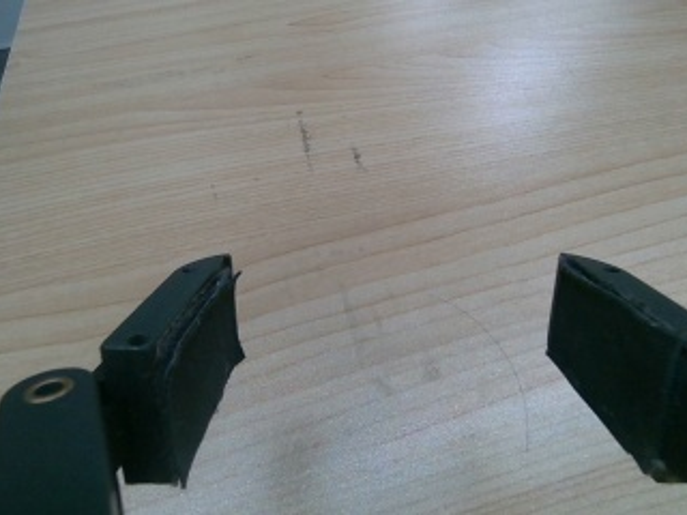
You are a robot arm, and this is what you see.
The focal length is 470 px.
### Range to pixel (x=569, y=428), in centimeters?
13.8 cm or so.

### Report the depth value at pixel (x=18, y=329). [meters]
It's 0.167 m away.

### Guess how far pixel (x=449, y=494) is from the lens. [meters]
That's 0.130 m.

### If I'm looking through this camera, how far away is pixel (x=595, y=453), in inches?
I'd say 5.3 in.

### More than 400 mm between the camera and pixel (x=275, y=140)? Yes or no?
no

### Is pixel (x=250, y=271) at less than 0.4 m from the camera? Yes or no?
yes

